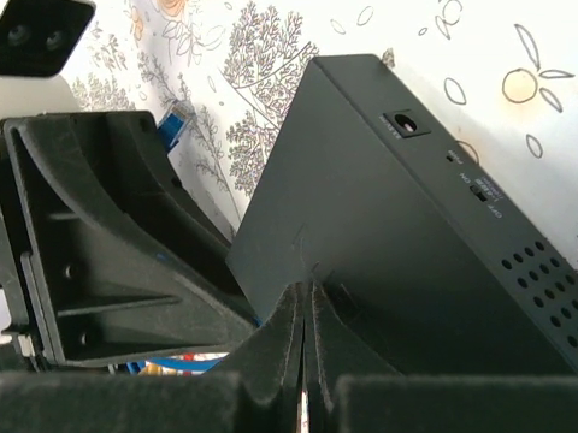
Guess how far point (453, 89) is from the lens. Roughly is fine. -> About 123 millimeters
Guess how far point (556, 239) is from the lens. Roughly is fine. -> About 110 millimeters
Guess how far point (555, 172) is from the lens. Roughly is fine. -> About 107 millimeters
Guess how far point (465, 215) is from the lens. Roughly is fine. -> About 106 millimeters
